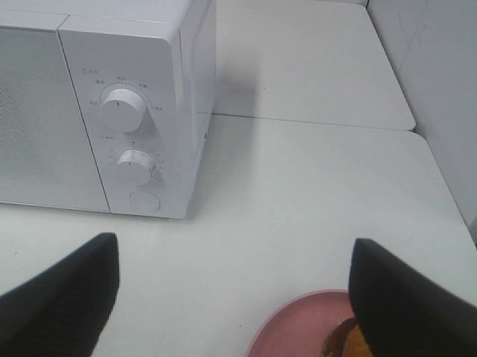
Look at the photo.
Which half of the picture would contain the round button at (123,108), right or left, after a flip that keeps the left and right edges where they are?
left
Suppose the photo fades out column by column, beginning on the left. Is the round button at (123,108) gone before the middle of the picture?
yes
